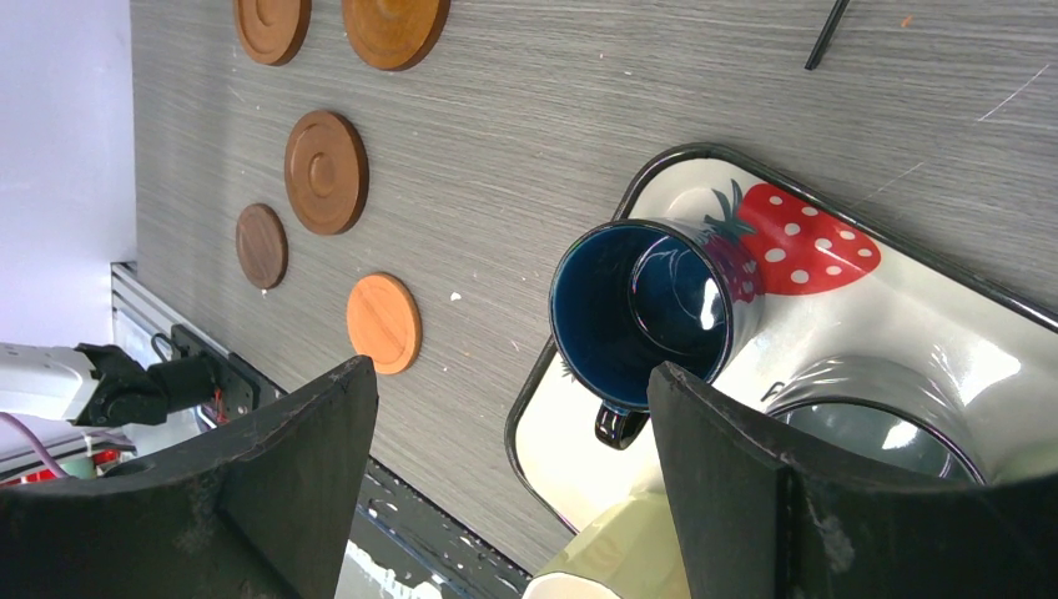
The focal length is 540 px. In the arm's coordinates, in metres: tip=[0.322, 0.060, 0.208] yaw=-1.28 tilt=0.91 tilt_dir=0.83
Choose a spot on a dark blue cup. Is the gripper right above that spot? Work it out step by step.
Dark blue cup: at (655, 286)
Spot straight below the gripper: (701, 300)
Gap right in the image ≈ -0.026 m
Gap up in the image ≈ 0.008 m
Image right, in the arm's axes = (cos(yaw), sin(yaw)) = (cos(-1.28), sin(-1.28)) = (0.287, -0.958)
Image up, in the arm's axes = (-sin(yaw), cos(yaw)) = (0.958, 0.287)
Move = gap right × image right + gap up × image up = -0.026 × (0.287, -0.958) + 0.008 × (0.958, 0.287) = (0.000, 0.027) m
Target = tip + move = (0.322, 0.060) + (0.000, 0.027) = (0.322, 0.087) m
Distance to move = √(0.000² + 0.027²) = 0.027 m
Lined up (within 0.02 m)? 0.027 ≥ 0.02, so no
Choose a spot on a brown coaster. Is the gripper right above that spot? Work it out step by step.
Brown coaster: at (394, 28)
Spot straight below the gripper: (701, 300)
Gap right in the image ≈ -0.233 m
Gap up in the image ≈ 0.194 m
Image right, in the arm's axes = (cos(yaw), sin(yaw)) = (cos(-1.28), sin(-1.28)) = (0.287, -0.958)
Image up, in the arm's axes = (-sin(yaw), cos(yaw)) = (0.958, 0.287)
Move = gap right × image right + gap up × image up = -0.233 × (0.287, -0.958) + 0.194 × (0.958, 0.287) = (0.119, 0.279) m
Target = tip + move = (0.322, 0.060) + (0.119, 0.279) = (0.441, 0.339) m
Distance to move = √(0.119² + 0.279²) = 0.303 m
Lined up (within 0.02 m)? 0.303 ≥ 0.02, so no
